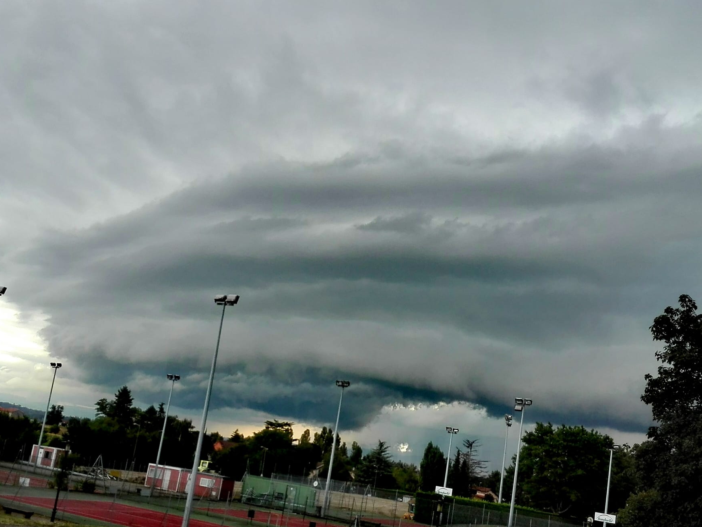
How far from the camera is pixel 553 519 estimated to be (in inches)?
2829

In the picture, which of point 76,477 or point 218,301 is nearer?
point 218,301

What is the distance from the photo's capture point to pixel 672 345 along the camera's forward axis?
30.1 meters

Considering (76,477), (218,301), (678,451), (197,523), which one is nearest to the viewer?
(678,451)

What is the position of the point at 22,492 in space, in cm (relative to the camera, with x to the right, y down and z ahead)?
(-2425, 1695, 5494)

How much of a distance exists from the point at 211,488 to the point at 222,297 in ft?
131

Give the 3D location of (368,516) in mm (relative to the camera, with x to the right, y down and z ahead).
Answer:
(1756, 24580, 71233)

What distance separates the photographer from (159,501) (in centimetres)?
6279

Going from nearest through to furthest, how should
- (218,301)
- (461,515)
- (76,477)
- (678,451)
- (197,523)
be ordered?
1. (678,451)
2. (218,301)
3. (197,523)
4. (461,515)
5. (76,477)

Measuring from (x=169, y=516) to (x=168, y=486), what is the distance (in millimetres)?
28994

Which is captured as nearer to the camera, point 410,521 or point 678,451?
point 678,451

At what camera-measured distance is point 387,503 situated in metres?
79.6

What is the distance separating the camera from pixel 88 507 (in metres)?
48.7

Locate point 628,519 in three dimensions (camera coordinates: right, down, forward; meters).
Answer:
(14.83, 13.67, 38.79)

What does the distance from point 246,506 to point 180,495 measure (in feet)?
24.8

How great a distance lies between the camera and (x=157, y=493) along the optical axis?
71.4 metres

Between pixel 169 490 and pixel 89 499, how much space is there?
20.0 meters

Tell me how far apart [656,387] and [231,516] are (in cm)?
3738

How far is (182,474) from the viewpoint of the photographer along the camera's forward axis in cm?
7715

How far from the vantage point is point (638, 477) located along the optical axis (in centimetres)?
3099

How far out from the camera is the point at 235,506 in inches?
2678

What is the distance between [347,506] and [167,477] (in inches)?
793
